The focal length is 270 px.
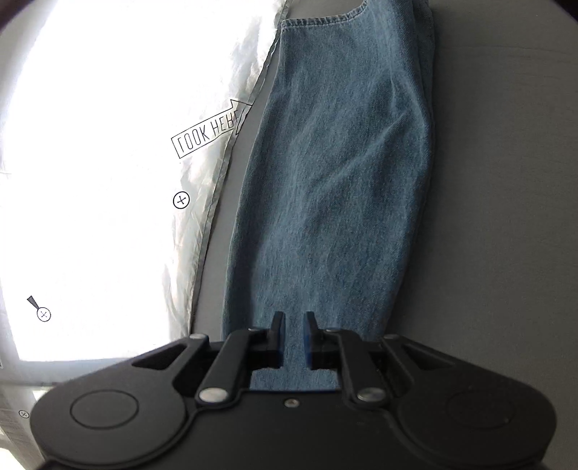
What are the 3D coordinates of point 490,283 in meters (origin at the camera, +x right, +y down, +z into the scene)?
(0.156, 0.026, 0.172)

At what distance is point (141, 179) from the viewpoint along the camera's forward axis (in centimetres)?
33.5

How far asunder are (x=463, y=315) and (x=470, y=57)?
9.92 inches

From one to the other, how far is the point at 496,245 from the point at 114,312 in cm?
50.8

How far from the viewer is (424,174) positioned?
199mm

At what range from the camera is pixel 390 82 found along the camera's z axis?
0.228 m

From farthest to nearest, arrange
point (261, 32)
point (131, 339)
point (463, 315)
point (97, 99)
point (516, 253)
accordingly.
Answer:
point (131, 339), point (261, 32), point (97, 99), point (463, 315), point (516, 253)

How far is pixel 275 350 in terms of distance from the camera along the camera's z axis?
0.093m

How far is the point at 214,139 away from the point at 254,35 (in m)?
0.188

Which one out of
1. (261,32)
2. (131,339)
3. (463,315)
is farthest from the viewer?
(131,339)

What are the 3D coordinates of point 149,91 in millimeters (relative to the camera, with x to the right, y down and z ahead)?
(-203, -222, 282)

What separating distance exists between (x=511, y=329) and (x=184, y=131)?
462 mm

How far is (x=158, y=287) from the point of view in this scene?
16.37 inches

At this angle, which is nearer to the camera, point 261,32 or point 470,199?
point 470,199

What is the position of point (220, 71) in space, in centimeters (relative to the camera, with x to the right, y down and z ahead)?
(-11.4, -27.4, 32.9)

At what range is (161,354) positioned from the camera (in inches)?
2.99

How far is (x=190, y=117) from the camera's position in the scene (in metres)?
0.346

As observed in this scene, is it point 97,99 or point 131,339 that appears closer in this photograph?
point 97,99

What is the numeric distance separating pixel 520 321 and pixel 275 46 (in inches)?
18.80

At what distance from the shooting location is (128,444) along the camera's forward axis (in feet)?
0.113

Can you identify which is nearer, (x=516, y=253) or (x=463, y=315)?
(x=516, y=253)

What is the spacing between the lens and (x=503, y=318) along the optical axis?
161mm

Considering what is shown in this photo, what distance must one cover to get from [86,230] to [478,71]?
508 mm
